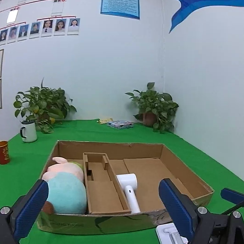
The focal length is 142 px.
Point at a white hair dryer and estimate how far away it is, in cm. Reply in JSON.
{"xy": [129, 192], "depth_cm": 33.3}
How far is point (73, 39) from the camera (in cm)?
104.1
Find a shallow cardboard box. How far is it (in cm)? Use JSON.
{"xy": [79, 225], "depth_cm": 23.0}
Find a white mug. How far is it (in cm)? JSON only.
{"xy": [28, 131], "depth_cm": 69.2}
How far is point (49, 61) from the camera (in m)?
1.09
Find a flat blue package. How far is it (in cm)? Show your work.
Position in the image: (120, 124)
Edges: (107, 125), (133, 125)
Apparent size = 133 − 107 = 26 px
Physical size ≈ 21.2 cm
Depth = focal length × physical size / apparent size = 142 × 21.2 / 26 = 115.8 cm
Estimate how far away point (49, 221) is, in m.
0.22
